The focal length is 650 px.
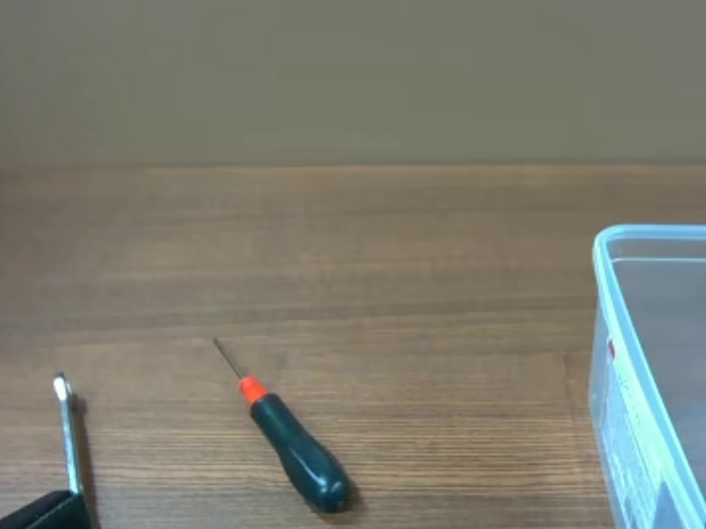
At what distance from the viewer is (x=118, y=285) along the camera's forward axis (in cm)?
46.6

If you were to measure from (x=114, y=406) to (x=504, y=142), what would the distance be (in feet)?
1.365

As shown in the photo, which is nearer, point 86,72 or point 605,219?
point 605,219

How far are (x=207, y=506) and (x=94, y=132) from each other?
1.485ft

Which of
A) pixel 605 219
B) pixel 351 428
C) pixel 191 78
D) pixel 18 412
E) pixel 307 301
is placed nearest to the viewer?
pixel 351 428

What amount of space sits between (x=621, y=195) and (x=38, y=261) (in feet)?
1.546

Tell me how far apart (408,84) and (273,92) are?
0.123 meters

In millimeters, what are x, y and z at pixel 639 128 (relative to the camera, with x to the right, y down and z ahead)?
(267, -127, 586)

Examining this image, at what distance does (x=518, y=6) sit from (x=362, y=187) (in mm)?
201

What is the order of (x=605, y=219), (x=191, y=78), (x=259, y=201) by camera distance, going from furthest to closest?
(x=191, y=78)
(x=259, y=201)
(x=605, y=219)

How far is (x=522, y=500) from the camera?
28.7 centimetres

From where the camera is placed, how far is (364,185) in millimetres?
583

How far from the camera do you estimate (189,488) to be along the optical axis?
0.307 meters

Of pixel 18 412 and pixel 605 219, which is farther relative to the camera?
pixel 605 219

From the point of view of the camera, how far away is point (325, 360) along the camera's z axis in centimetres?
38.2

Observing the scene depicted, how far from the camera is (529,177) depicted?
58.2 centimetres

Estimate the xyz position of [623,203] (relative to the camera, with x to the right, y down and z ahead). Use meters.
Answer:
(0.229, -0.051, 0.531)

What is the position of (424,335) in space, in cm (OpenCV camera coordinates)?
(4.5, 4.4, 39.7)

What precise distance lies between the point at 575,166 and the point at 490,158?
80 mm

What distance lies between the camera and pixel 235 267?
0.478 m

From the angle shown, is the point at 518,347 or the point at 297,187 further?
the point at 297,187

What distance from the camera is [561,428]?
322mm

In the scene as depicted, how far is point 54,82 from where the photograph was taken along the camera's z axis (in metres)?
0.617
